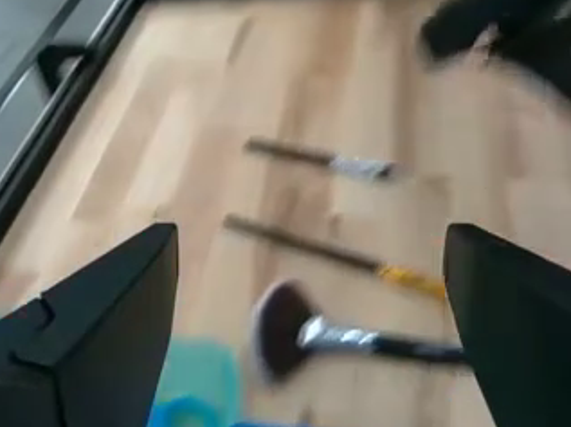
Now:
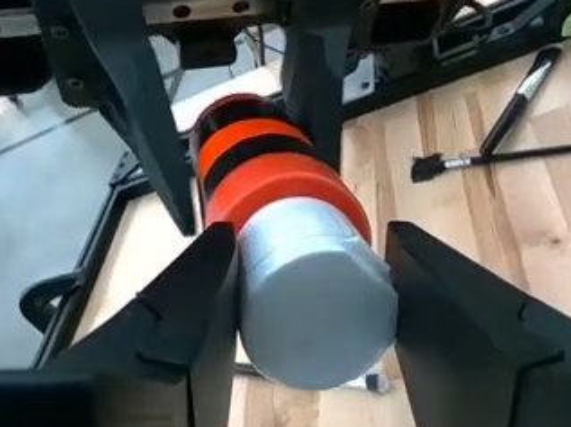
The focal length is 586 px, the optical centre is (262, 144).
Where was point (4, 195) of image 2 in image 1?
out of view
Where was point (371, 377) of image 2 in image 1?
[385, 168]
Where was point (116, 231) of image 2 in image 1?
[132, 23]
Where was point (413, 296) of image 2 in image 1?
on the gripper
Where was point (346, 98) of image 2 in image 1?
out of view
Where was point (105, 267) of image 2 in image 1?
[120, 49]
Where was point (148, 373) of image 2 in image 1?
on the gripper
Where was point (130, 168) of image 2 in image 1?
out of view
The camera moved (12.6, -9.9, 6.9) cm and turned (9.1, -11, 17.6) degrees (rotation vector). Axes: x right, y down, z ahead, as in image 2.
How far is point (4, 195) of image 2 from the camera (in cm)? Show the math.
Same point in image 1: out of view, so can't triangulate
Estimated depth ≈ 333.7 cm
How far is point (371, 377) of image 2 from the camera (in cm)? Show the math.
Same point in image 1: (385, 168)
Lens distortion: small
Without the rotation = (385, 168) rotated by (-9.1, 11, -17.6) degrees = (527, 206)
Parallax in y = 206 − 377 = -171 px
Pixels from centre = 206 − 144 = 62 px
Depth = (focal length × move down − pixels from centre × move ahead) ÷ parallax = (586 × (-9.9) − 62 × 6.9) ÷ (-171) = (-5801.4 − 427.8) ÷ (-171) = -6229.2 ÷ (-171) = 36.4 cm
